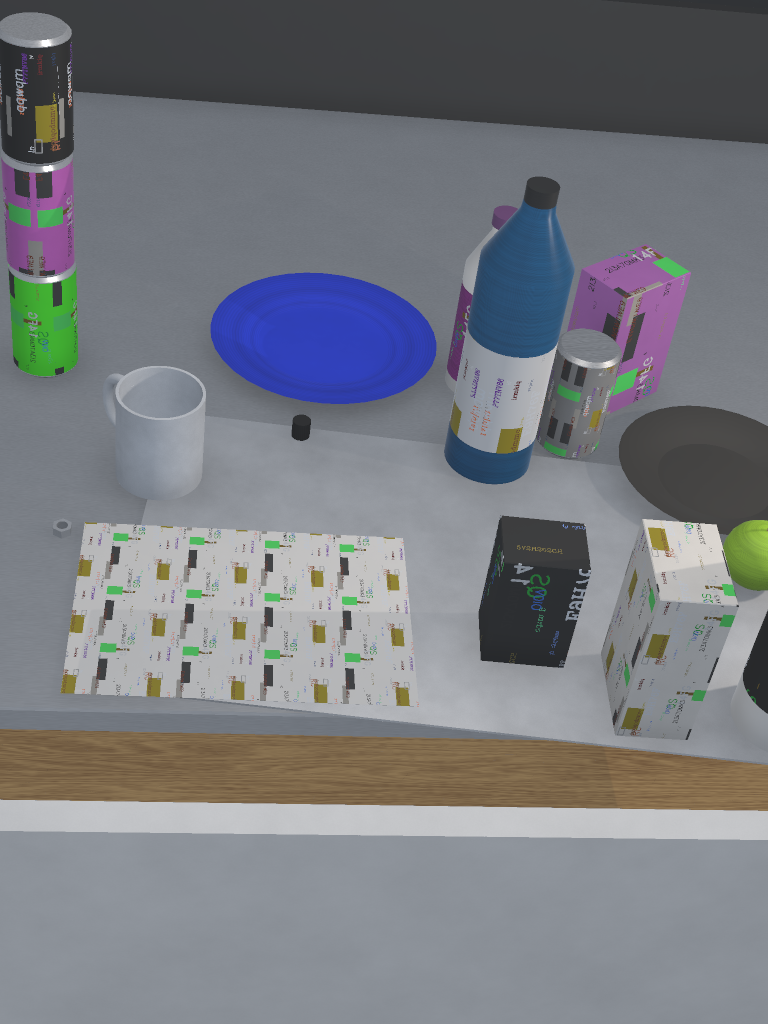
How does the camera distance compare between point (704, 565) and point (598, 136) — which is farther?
point (598, 136)

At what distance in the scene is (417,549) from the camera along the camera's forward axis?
1.409 meters

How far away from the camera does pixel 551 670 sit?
51.62 inches

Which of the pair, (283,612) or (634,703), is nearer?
(634,703)

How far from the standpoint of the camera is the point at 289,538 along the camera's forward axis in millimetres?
1399

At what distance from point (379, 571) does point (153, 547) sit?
0.208 m

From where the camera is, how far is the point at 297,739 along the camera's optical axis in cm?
239.8

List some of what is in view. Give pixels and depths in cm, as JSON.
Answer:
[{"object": "can", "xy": [39, 217], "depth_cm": 141.3}]

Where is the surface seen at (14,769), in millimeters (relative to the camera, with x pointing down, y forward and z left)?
(394, 2288, 565)

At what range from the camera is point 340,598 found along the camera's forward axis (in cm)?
134.7

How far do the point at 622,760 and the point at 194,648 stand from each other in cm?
132.0

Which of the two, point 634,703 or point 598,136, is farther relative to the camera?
point 598,136

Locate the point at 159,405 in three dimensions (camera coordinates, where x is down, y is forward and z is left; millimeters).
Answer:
(-103, 1443, 216)

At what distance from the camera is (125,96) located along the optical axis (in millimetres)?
2028

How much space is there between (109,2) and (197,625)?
1.014 m

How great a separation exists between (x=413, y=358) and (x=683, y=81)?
2.400ft

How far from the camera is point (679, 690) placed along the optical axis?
1226 millimetres

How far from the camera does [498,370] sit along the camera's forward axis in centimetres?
140.5
